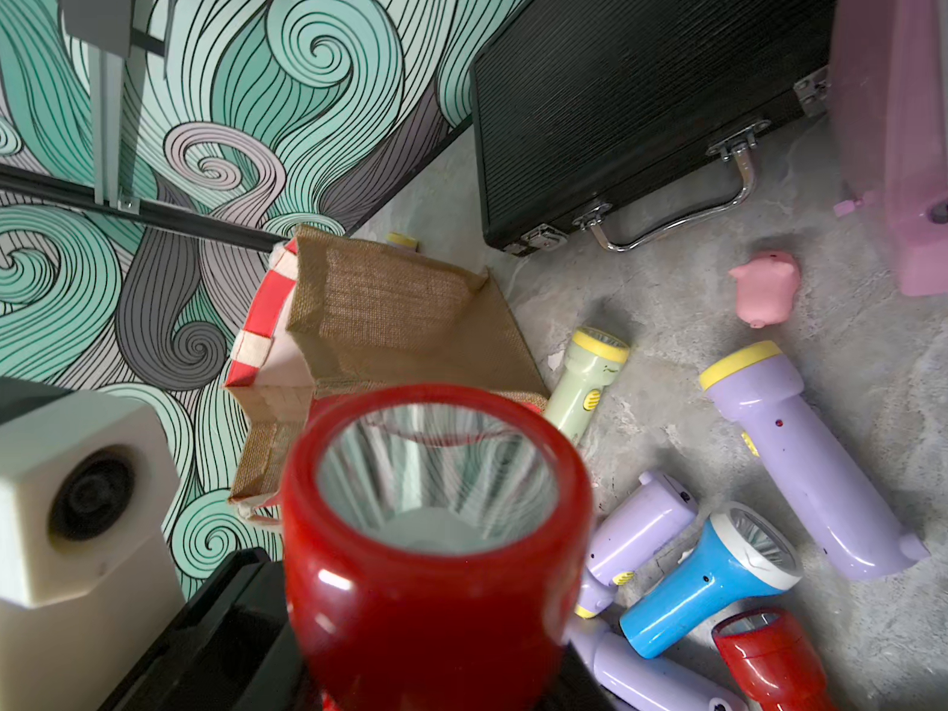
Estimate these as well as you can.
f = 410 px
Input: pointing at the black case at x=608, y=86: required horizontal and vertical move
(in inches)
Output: 5.6 inches right, 4.8 inches up
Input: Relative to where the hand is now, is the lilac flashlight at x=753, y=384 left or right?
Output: Right
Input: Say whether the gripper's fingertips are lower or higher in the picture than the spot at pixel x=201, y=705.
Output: Higher
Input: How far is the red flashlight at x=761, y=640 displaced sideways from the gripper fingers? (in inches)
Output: 7.8 inches right
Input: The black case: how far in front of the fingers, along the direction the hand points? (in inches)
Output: 11.9 inches
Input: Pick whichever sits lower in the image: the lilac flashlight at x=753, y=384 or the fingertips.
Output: The fingertips
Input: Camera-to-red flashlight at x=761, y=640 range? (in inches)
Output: 9.2 inches
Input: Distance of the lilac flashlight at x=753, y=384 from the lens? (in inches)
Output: 9.6 inches
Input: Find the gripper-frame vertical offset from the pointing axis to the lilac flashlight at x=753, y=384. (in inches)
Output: 1.4 inches down
